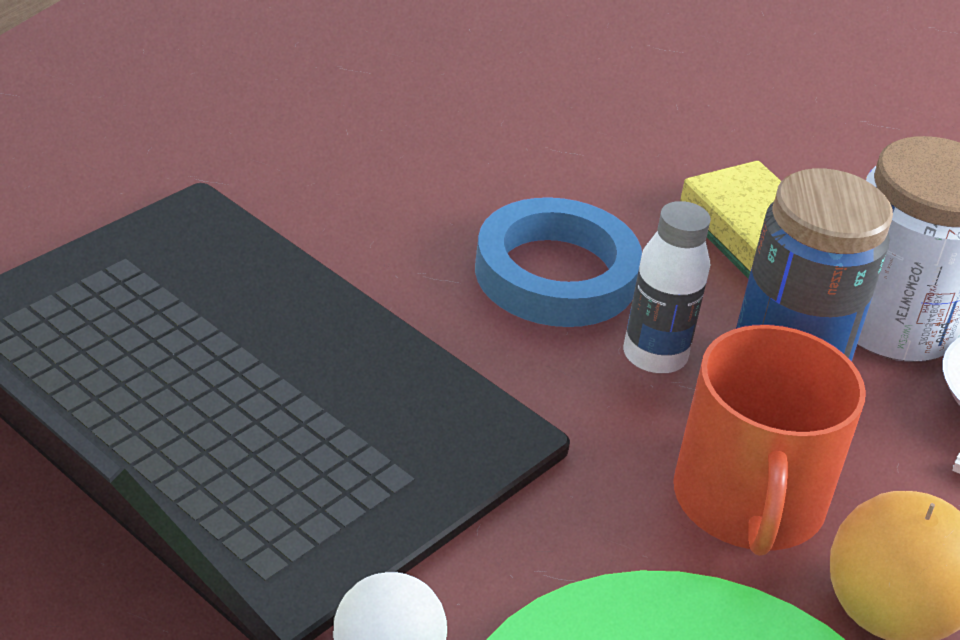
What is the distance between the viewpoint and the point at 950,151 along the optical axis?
1024mm

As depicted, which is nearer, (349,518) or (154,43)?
(349,518)

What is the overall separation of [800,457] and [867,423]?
155 millimetres

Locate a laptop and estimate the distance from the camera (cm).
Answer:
(253, 410), 94.3 cm

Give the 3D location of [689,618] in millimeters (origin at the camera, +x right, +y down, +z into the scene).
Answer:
(111, 158, 856)

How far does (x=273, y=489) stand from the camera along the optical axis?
0.896 m

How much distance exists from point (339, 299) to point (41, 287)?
18.6 cm

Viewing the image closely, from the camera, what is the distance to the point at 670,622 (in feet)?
2.800

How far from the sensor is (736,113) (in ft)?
4.172

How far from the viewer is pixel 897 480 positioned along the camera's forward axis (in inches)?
38.13

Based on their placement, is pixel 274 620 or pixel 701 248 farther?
pixel 701 248

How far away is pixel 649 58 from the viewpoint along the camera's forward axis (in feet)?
4.344

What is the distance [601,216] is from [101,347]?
350 millimetres

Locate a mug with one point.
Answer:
[761, 458]

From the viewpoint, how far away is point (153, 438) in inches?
36.12

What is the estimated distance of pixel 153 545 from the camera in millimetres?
820

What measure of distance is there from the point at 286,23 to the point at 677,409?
1.684 ft

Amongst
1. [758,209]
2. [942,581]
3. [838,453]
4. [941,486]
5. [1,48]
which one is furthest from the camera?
[1,48]

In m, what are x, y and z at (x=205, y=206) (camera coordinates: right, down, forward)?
(-0.186, -0.077, 1.092)
